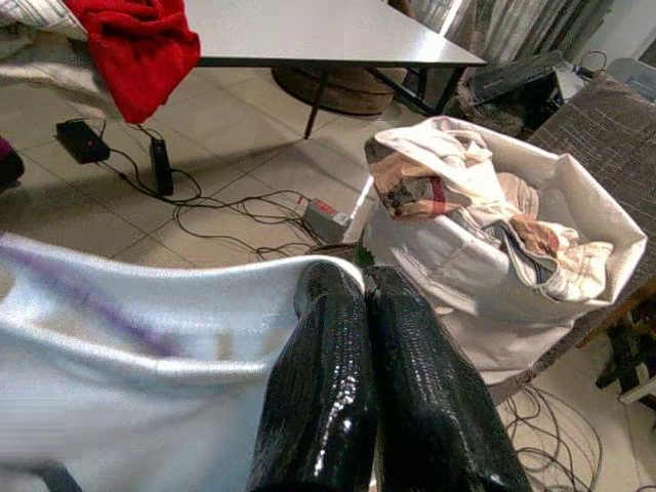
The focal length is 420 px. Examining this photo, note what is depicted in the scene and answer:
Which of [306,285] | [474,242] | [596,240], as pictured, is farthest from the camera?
[596,240]

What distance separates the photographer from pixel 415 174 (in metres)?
0.59

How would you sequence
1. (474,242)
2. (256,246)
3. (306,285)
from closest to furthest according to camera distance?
1. (306,285)
2. (474,242)
3. (256,246)

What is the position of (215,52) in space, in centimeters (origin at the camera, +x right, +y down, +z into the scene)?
(-19.3, -32.8, 70.5)

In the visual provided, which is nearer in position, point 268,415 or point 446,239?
point 268,415

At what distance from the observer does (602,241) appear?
682mm

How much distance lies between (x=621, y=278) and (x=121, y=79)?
74.3 cm

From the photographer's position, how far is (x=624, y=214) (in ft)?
2.13

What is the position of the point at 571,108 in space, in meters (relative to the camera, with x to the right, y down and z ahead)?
(0.518, -0.290, 0.876)

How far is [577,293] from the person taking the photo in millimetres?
524

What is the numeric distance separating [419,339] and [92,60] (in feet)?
2.09

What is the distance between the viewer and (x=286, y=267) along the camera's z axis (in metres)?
0.10

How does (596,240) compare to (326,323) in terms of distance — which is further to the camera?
(596,240)

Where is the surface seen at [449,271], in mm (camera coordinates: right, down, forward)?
(174, 39, 595)

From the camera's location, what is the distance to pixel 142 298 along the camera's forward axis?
0.375ft

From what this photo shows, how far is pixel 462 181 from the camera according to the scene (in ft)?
2.01

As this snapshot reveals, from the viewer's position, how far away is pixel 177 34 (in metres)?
0.62

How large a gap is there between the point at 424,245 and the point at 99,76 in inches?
19.94

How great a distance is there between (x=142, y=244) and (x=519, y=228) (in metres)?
1.09

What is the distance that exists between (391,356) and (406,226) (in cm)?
56.0

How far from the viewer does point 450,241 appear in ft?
1.86

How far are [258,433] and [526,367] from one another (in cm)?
80.4

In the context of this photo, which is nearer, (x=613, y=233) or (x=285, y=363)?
(x=285, y=363)
